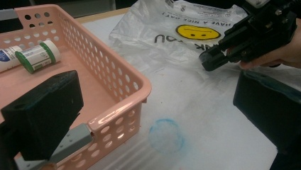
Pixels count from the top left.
How wide do my fingers need to spread to hold the green-capped bottle at pixel x=39, y=55?
1. 6.0 centimeters
2. 3.4 centimeters
3. 1.9 centimeters
2. 3.4 centimeters
What's the distance from my viewpoint to the white dropper bottle at pixel x=7, y=59?
1. 51.7 centimeters
2. 105.5 centimeters
3. 25.3 centimeters
4. 12.4 centimeters
3. 25.3 centimeters
